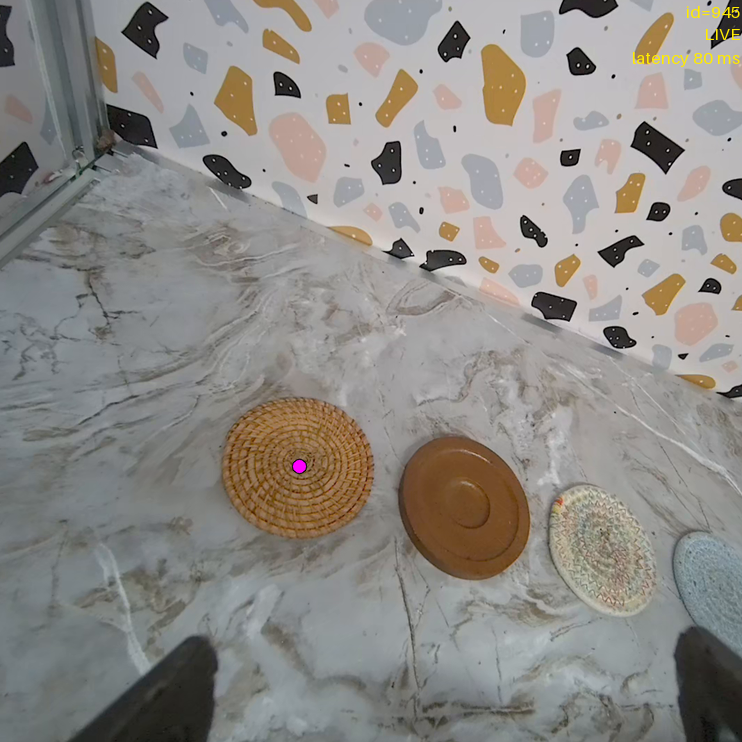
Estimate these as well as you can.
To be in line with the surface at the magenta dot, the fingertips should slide 10.0 centimeters to the left.
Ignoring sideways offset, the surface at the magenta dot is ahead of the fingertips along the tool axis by 22.2 centimeters.
